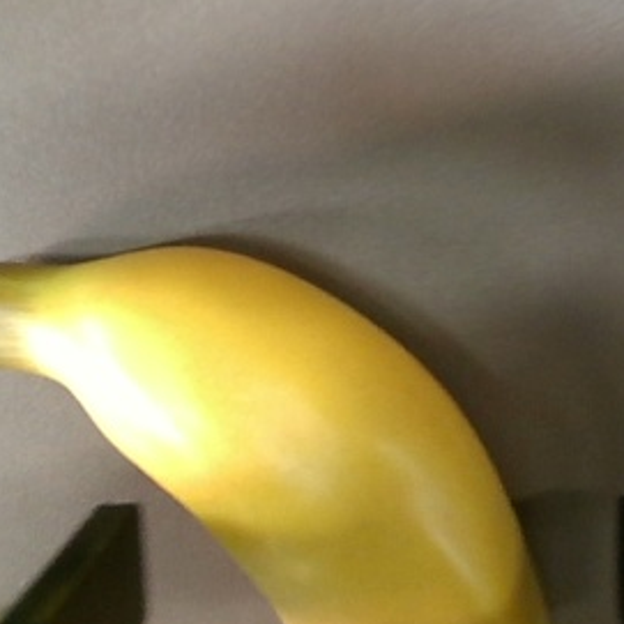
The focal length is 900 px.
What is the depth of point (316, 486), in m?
0.128
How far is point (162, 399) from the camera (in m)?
0.131
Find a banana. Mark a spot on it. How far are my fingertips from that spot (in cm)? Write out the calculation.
Where the fingertips would meet: pixel (384, 527), depth ≈ 16.4 cm
Banana: pixel (277, 411), depth ≈ 12.9 cm
Forward = object depth - fingertip depth = 12.9 - 16.4 = -3.5 cm
Right of the fingertips ≈ -1.3 cm
Down from the fingertips ≈ -3.0 cm
Total distance = √(forward² + right² + down²) = √((-3.5)² + (-1.3)² + (-3.0)²) = 4.8 cm
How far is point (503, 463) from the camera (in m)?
0.152
